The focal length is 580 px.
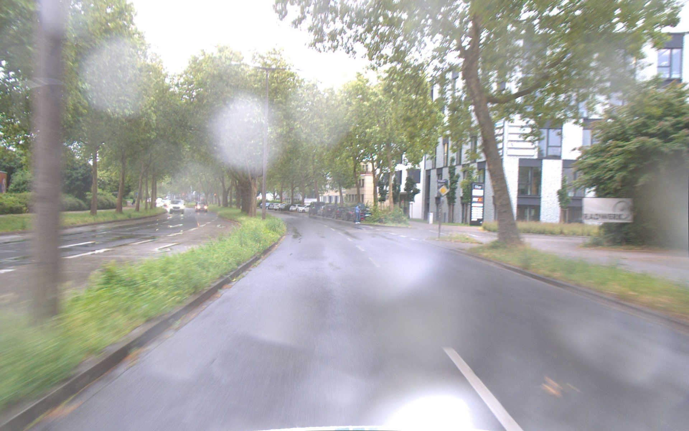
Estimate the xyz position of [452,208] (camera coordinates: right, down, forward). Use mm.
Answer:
(10595, -382, 59768)

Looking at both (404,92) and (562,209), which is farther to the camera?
(562,209)

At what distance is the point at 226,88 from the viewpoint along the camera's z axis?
54997 mm

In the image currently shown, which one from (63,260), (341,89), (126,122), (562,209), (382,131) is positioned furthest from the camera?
(341,89)

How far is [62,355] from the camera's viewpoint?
4.91m

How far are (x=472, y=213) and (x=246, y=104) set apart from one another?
880 inches

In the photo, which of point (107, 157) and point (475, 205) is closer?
point (475, 205)

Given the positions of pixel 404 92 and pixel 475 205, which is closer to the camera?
pixel 404 92

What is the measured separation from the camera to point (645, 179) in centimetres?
2773

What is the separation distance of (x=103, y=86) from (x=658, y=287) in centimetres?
3662

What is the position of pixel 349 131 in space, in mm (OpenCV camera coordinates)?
(-33, -8127, 61415)

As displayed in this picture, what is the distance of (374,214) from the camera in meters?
50.7

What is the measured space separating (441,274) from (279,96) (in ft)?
155

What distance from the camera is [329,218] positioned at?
75.7m

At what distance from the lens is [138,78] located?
135ft

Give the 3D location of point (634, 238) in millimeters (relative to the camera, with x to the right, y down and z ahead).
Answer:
(14568, 1284, 29709)

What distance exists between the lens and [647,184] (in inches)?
1173

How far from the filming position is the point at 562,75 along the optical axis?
2120 cm

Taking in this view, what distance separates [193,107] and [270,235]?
3482 centimetres

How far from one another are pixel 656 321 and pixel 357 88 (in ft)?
150

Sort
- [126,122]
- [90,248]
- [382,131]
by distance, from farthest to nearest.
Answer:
[382,131] > [126,122] > [90,248]

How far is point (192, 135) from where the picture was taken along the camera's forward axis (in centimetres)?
5962

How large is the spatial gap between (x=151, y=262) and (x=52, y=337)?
222 inches
